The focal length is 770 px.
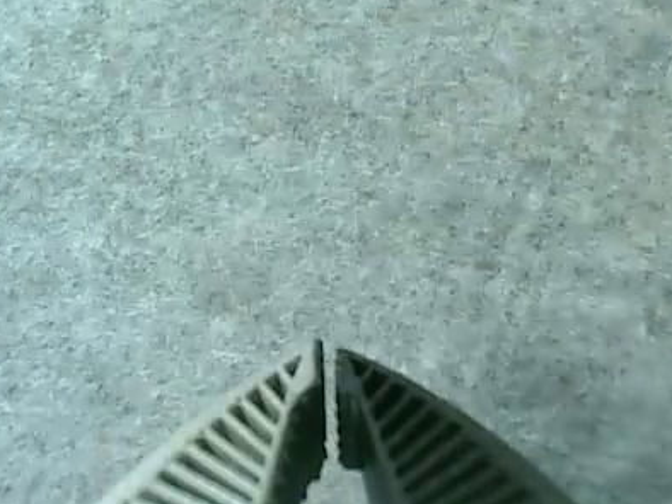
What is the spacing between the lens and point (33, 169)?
0.762 feet

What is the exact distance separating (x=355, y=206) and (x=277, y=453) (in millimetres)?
104

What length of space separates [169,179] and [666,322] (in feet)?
0.444

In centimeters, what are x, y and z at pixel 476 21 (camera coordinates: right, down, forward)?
(3.9, -6.5, 21.3)

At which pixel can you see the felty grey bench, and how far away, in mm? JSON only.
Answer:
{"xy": [355, 87], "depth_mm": 214}

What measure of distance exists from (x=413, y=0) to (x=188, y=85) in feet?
0.231

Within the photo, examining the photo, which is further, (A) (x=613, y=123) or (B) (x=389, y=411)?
(A) (x=613, y=123)

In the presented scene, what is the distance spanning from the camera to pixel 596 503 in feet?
0.525

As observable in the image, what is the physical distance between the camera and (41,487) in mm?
193

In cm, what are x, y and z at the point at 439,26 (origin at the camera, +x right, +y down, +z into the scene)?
(2.9, -6.4, 21.5)

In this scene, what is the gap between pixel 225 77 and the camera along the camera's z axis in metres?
0.228

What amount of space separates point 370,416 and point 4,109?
0.181m

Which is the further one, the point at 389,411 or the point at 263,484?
the point at 389,411

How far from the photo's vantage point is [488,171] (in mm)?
194

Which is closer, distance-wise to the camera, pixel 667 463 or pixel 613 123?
pixel 667 463

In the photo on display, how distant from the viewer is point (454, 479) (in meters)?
0.099

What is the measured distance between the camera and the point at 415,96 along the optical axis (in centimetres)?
20.8

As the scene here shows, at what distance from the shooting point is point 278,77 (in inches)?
8.77
